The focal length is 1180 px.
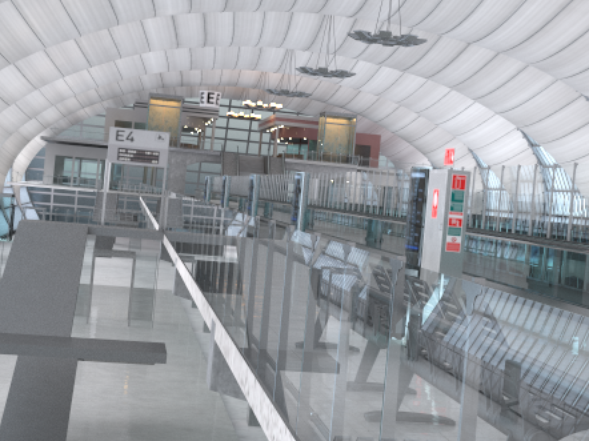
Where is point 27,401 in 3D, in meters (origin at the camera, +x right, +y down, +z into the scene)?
(-6.08, 4.14, 27.70)

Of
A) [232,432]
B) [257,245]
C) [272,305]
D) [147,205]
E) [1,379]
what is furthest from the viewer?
[147,205]

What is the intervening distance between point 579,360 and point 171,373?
3757cm

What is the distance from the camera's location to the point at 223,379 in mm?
12015

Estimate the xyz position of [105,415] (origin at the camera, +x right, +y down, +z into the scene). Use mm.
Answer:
(-4940, 5122, 31775)

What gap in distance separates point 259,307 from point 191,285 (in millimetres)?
8521

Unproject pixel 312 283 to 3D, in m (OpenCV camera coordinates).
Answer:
(0.09, 0.32, 6.06)

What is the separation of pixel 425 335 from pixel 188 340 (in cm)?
4496

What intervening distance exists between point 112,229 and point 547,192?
520 inches

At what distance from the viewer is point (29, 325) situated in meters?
25.1

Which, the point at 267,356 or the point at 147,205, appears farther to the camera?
the point at 147,205

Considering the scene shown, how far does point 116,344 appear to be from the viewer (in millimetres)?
24284

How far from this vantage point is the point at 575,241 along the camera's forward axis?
18.4 m

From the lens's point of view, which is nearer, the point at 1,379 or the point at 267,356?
the point at 267,356

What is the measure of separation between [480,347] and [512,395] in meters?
0.30

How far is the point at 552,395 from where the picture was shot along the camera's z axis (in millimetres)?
2599

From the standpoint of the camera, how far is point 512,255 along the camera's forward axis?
57.4ft

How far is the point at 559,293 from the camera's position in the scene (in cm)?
1545

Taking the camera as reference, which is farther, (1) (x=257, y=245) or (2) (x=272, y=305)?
(1) (x=257, y=245)

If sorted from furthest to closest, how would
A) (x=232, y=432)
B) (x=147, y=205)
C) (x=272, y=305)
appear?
(x=147, y=205) > (x=232, y=432) > (x=272, y=305)

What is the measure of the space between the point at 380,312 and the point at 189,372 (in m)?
36.1

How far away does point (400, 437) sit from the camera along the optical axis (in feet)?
12.9

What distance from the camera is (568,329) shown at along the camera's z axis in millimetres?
2535
